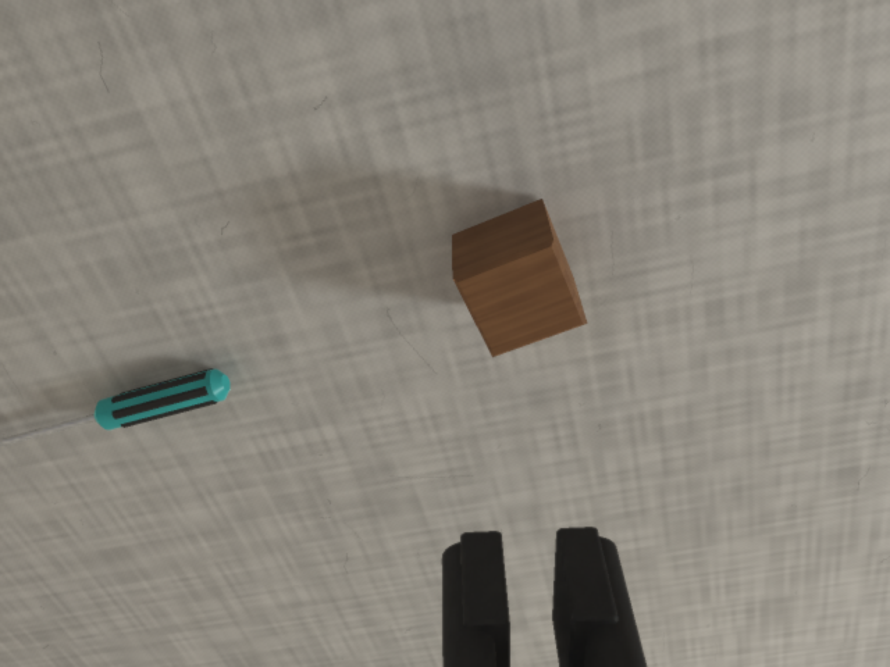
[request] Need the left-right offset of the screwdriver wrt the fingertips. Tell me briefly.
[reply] 0.124 meters left, approximately.
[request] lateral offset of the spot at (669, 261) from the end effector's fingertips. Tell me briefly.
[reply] 0.064 meters right to line up with the spot at (669, 261).
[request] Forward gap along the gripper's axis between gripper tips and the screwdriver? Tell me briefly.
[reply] It's 0.124 meters.
